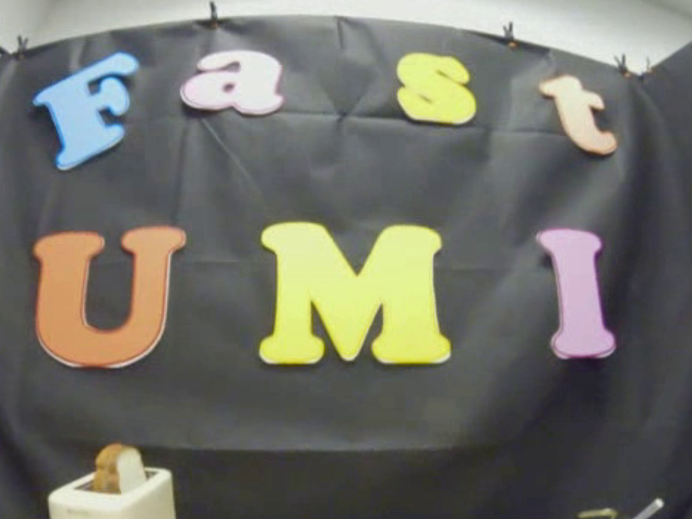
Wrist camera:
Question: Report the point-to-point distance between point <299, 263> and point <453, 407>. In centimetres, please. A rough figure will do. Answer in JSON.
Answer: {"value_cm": 40}

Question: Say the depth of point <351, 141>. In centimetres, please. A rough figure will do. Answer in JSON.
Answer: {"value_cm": 101}

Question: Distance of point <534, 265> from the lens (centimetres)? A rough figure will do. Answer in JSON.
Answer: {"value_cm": 94}

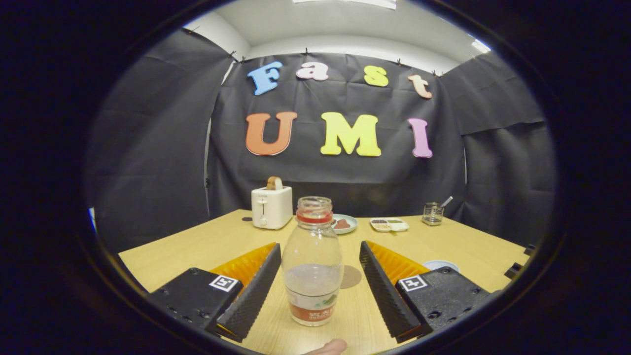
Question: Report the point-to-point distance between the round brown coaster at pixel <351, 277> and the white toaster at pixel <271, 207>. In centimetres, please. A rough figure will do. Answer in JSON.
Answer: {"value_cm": 38}

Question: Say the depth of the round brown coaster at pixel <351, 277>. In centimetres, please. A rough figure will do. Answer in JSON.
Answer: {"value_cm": 27}

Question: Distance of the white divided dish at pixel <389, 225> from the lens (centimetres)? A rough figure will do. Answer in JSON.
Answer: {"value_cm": 58}

